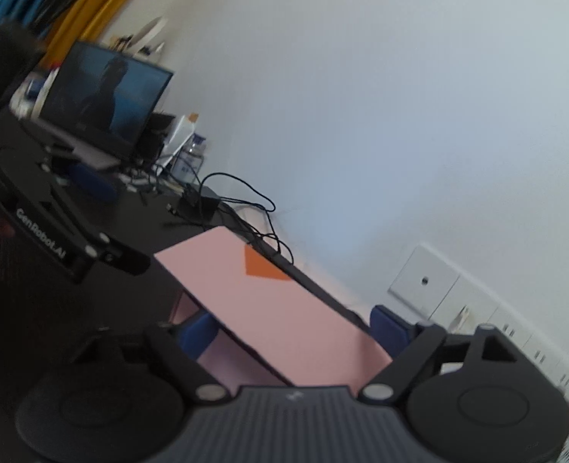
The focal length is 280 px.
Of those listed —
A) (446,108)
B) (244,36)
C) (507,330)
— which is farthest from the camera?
(244,36)

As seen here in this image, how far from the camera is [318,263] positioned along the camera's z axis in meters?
0.517

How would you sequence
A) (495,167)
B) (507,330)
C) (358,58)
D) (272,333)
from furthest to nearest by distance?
(358,58)
(495,167)
(507,330)
(272,333)

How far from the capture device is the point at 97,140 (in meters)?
0.566

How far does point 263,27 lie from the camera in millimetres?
646

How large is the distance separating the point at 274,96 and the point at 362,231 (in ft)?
1.214

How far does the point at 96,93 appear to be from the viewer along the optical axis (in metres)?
0.536

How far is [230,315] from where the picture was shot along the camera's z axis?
128 millimetres

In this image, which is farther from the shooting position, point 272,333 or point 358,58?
point 358,58

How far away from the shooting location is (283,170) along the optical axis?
574mm

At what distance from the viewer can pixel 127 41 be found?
86.1 centimetres

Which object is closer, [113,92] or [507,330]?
[507,330]

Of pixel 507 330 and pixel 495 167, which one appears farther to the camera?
pixel 495 167

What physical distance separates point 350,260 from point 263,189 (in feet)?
0.794

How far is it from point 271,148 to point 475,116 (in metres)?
0.417

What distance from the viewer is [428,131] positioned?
1.382 ft

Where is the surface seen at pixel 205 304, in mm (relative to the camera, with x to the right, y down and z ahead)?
(-38, 35, 129)

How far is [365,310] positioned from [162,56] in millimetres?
1201

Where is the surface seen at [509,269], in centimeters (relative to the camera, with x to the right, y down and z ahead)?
(35.0, 5.6, 33.6)

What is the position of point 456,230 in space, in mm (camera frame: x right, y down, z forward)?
(272, -4, 392)

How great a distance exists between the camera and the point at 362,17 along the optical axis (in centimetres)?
49.2

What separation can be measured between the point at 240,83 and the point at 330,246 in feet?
1.592

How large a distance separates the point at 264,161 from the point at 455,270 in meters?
0.435
